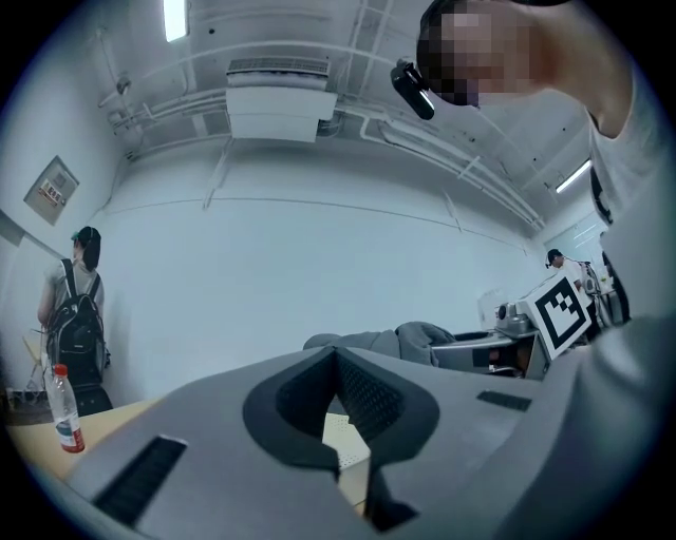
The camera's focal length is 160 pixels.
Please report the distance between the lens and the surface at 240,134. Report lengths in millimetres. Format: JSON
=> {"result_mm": 1189}
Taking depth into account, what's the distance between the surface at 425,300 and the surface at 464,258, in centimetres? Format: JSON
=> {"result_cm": 86.6}
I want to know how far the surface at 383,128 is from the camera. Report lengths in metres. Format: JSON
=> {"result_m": 1.310}
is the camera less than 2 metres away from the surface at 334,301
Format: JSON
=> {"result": true}
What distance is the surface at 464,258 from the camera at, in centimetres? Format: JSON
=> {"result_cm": 152.2}
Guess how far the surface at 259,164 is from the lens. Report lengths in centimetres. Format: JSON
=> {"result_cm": 140.3}
